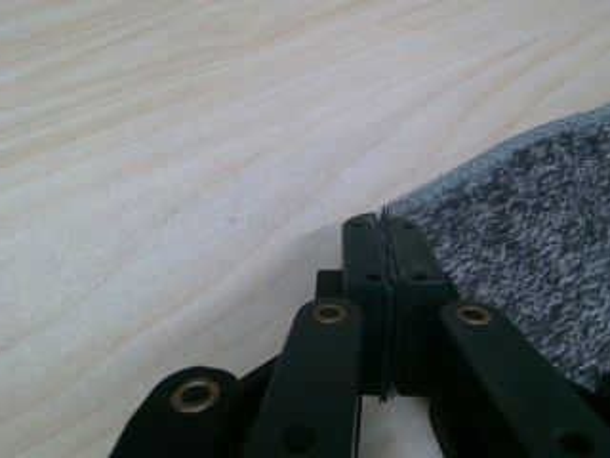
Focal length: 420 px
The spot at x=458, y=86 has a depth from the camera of 137 mm.
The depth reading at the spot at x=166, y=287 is 111 mm.
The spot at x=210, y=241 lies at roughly 115 mm from the camera.
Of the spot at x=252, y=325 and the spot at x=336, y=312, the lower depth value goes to the spot at x=336, y=312.
